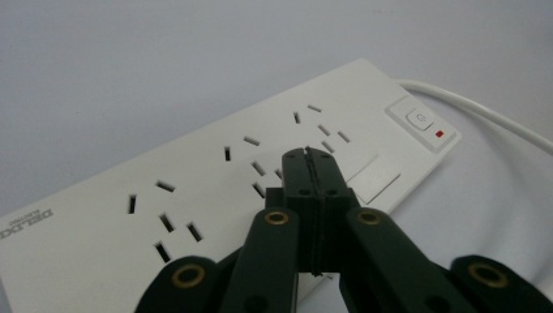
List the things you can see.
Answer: White power strip, its cord, pale surface, my dark gripper
Find the distance between the power strip at (x=215, y=176) and the camera. In inches, please. Number only.
Answer: 4.8
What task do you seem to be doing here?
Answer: I seem to be reaching towards a power strip, but what I'm meant to do with it isn't clear from this view.
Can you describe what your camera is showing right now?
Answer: A white power strip lies diagonally across a plain, pale surface, with a white cord running off to the right. It has several groups of slots and, near the cord end, a switch with a small red mark beside it. My dark gripper reaches in from the bottom, with its fingertips over part of the strip.
